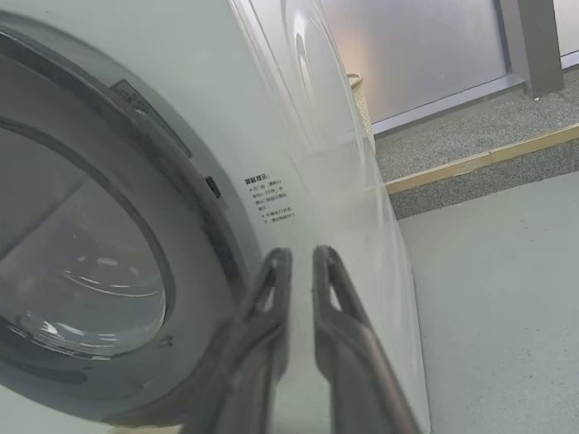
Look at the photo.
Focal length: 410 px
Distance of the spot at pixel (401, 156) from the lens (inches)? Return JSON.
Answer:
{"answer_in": 39}
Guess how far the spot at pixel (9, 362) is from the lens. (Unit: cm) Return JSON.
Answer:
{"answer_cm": 49}
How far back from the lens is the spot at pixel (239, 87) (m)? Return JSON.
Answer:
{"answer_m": 0.29}
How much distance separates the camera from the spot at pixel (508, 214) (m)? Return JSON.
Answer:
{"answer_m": 0.83}
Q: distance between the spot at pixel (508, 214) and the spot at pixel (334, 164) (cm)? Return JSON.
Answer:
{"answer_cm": 59}
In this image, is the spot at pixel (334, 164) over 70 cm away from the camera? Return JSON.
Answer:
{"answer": false}
